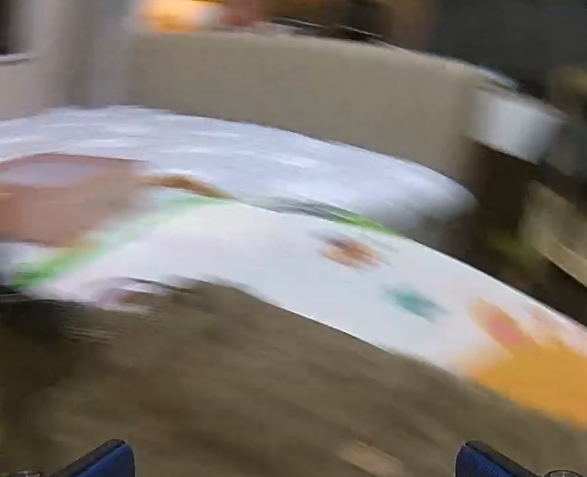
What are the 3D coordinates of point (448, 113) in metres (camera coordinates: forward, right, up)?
(1.317, 0.429, 0.361)

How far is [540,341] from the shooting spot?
0.398 meters

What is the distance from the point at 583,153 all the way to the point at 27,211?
125.7 cm

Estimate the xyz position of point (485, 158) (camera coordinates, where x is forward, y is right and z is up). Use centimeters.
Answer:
(141.0, 57.3, 25.8)

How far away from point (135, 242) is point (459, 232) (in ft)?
3.795

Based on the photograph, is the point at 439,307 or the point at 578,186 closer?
the point at 439,307

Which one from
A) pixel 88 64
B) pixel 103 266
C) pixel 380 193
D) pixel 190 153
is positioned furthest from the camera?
pixel 88 64

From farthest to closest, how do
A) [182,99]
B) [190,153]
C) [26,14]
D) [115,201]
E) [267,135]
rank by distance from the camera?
1. [26,14]
2. [182,99]
3. [267,135]
4. [190,153]
5. [115,201]

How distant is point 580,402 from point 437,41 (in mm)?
1586

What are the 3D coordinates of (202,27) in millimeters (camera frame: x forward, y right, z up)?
(1944, -378, 907)

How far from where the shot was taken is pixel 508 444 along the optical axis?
209 mm

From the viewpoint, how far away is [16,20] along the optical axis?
2.125 m

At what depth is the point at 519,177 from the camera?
143.8 centimetres

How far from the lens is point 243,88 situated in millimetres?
1648

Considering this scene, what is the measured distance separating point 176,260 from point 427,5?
1.593m

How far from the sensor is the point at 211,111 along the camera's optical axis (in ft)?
5.684

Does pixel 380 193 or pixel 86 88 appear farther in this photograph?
pixel 86 88

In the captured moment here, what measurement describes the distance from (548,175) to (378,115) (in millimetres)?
515

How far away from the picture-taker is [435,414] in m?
0.228

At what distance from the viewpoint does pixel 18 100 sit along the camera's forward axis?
90.05 inches

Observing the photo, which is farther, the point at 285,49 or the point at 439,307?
the point at 285,49

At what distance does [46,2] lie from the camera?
2195 mm

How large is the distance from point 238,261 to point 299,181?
0.433 m
